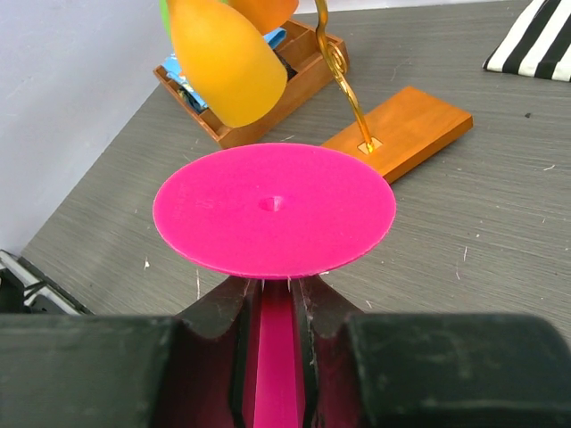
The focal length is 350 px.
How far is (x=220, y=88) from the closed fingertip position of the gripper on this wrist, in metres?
0.210

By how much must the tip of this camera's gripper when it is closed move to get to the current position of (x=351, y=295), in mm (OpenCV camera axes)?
(80, 68, 240)

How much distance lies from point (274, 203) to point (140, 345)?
84 millimetres

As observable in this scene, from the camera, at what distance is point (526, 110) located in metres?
0.426

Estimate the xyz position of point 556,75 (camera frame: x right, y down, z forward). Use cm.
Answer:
(34.0, -17.6, 42.8)

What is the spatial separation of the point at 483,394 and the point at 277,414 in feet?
0.327

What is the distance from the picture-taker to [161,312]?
47.5 centimetres

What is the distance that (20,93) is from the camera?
65.7 centimetres

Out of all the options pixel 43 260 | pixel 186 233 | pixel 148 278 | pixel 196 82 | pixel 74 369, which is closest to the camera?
pixel 74 369

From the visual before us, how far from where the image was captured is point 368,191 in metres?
0.112

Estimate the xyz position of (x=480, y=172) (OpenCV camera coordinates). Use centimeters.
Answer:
(23.4, -5.3, 40.7)

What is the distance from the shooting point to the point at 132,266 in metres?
0.542

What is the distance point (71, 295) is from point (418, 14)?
2.449 feet

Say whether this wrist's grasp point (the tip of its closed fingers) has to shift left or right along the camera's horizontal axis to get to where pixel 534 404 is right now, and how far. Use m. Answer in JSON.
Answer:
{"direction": "right", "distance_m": 0.024}

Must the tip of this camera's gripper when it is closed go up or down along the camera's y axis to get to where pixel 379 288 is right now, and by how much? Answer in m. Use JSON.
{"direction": "down", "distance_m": 0.059}

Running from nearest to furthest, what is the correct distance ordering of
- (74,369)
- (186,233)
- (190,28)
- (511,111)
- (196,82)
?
1. (74,369)
2. (186,233)
3. (190,28)
4. (196,82)
5. (511,111)

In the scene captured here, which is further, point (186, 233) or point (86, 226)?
point (86, 226)

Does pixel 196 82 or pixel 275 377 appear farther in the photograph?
pixel 196 82

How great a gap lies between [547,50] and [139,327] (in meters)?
0.594

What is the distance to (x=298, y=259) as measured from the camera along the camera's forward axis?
0.298 ft

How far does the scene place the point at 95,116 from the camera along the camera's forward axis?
0.771 meters

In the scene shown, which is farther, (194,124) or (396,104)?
(194,124)

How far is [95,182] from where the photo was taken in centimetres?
70.5

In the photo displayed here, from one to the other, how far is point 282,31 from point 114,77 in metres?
0.437

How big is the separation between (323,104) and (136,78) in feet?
1.654

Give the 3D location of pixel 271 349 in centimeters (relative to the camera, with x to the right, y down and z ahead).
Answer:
(-0.3, 4.3, 11.5)

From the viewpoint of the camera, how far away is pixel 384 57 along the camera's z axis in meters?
0.572
